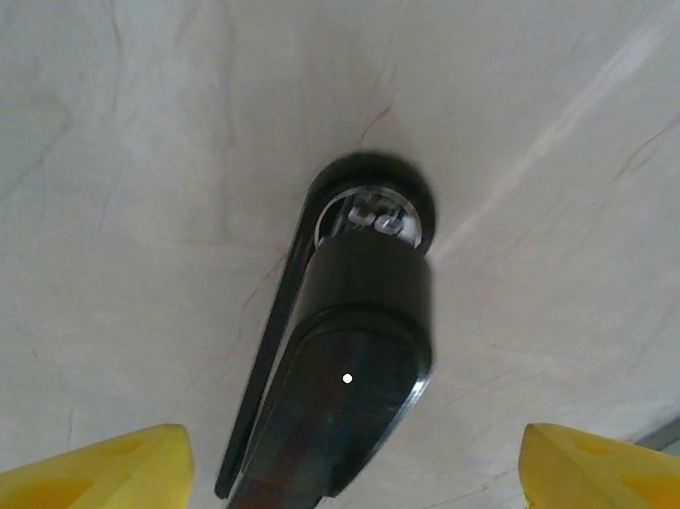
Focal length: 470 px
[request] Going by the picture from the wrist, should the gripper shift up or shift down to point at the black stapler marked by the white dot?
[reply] Up.
